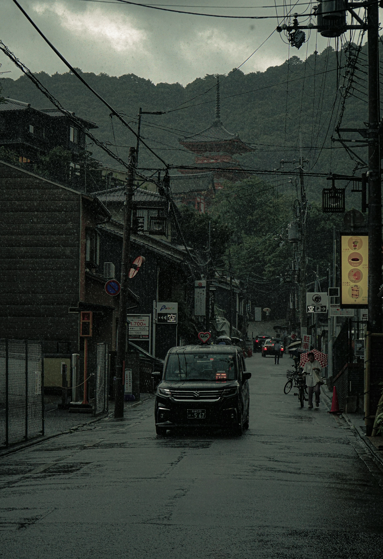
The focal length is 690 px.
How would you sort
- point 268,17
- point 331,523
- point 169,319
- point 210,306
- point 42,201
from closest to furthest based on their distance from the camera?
point 331,523
point 268,17
point 42,201
point 169,319
point 210,306

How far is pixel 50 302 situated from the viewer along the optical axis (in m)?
28.3

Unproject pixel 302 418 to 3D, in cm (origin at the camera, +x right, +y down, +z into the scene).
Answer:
(323, 401, 1989)

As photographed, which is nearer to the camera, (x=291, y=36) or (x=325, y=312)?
(x=291, y=36)

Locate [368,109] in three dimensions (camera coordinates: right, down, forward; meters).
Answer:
(4.51, -4.31, 17.45)

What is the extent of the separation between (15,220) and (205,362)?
51.6ft

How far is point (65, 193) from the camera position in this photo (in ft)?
94.1

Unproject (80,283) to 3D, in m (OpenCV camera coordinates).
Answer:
(-4.62, 0.18, 28.50)

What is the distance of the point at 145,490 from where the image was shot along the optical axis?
28.1 feet

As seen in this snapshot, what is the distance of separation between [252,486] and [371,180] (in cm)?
1067

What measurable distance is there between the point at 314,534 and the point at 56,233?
23458 mm

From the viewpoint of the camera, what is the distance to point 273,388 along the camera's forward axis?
106ft

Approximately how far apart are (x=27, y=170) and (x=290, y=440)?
1895cm

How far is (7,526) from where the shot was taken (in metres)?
6.83

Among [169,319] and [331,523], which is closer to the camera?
[331,523]

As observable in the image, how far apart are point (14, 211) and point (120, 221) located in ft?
67.2

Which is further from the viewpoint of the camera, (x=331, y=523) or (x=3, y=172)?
(x=3, y=172)

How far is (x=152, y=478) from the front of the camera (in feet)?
31.0

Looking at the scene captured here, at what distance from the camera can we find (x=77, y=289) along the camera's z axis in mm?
28344

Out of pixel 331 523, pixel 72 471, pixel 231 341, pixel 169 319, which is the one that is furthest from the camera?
pixel 231 341

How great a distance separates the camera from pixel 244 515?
285 inches

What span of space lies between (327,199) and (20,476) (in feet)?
42.4

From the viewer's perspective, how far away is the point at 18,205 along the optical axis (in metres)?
28.7
